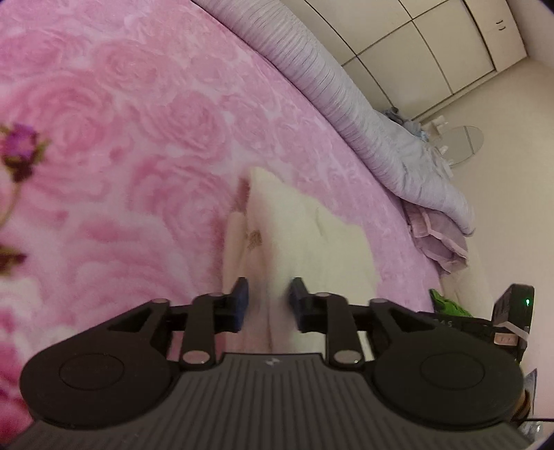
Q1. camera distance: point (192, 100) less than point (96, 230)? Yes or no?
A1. no

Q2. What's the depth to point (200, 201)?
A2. about 0.217 m

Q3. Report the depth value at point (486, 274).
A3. about 1.055 m

